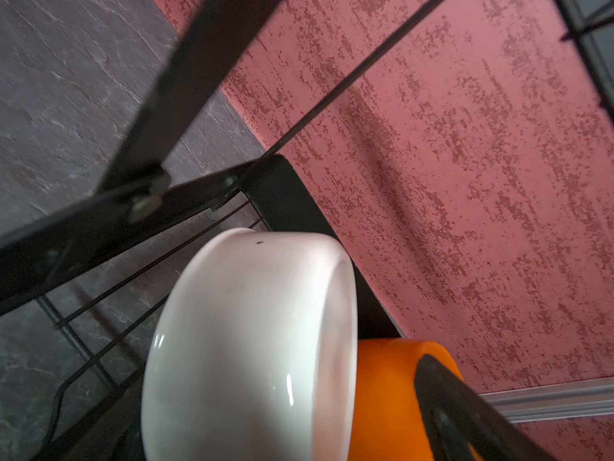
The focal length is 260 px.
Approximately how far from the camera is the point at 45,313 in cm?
10.6

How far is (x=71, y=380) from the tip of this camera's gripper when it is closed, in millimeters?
93

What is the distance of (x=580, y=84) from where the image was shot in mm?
271

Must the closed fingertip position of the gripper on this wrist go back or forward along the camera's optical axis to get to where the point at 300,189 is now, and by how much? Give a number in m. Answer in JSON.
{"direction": "forward", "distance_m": 0.114}

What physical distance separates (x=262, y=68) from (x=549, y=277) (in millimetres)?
460

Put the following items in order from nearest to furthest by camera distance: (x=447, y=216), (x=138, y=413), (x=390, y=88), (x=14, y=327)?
(x=138, y=413) < (x=14, y=327) < (x=390, y=88) < (x=447, y=216)

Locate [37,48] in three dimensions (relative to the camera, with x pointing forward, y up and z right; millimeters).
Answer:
(150, 111, -175)

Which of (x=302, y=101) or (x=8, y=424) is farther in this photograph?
(x=302, y=101)

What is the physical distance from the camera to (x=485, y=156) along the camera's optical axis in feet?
1.044

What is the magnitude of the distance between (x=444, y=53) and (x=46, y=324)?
14.70 inches

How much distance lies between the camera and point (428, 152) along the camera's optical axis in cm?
32.8

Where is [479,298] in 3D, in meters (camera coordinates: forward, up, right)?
(0.417, -0.095, 0.258)

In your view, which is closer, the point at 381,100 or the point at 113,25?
the point at 113,25

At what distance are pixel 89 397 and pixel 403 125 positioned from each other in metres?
0.351

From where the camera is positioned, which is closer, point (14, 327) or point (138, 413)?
point (138, 413)

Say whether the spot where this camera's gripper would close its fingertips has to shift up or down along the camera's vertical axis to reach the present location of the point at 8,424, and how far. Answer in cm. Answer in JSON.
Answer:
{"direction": "down", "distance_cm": 1.9}

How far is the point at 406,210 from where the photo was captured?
0.370 meters

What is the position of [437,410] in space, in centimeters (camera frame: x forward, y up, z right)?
(8.6, -5.2, 4.0)

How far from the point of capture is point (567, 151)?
0.301m

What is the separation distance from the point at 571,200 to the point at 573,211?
0.049ft

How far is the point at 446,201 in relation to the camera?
0.354m

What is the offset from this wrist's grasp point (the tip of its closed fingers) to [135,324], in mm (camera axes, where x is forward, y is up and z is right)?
(38, 1, -83)

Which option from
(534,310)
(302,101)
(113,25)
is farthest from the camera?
(534,310)

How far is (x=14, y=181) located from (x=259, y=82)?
0.910 feet

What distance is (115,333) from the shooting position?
125mm

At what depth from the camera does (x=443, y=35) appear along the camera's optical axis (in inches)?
10.64

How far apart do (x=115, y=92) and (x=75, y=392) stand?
189 millimetres
